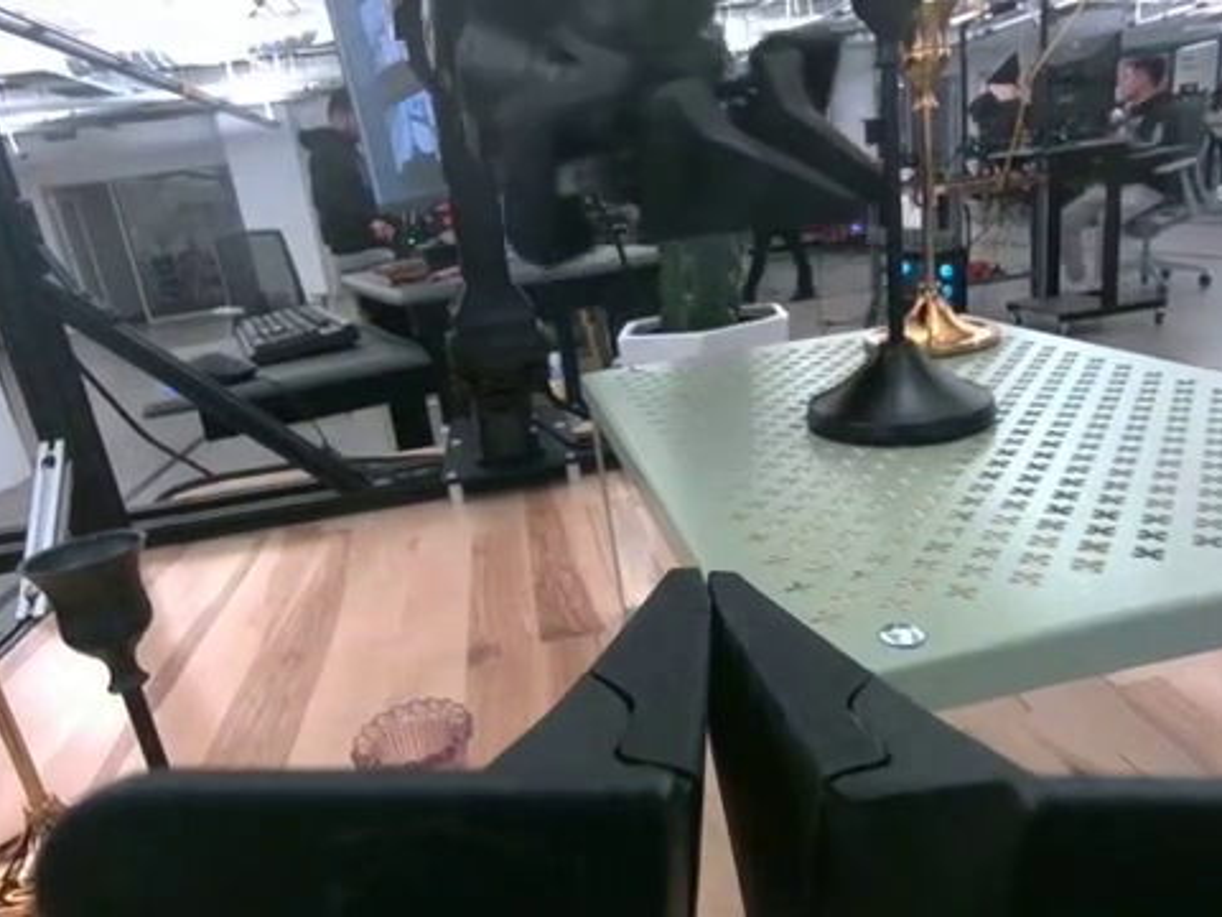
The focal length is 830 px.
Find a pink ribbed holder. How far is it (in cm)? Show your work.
Location: (413, 739)
Opposite edges: (357, 734), (469, 734)
Span in the image = 469 - 357 = 112 px
Real span: about 3.7 cm
Distance = focal length * real span / span in the image = 830 * 3.7 / 112 = 27.4 cm
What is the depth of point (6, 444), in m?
3.420
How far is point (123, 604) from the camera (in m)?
0.241
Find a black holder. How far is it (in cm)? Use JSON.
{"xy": [85, 571], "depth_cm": 23.6}
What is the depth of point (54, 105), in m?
3.474
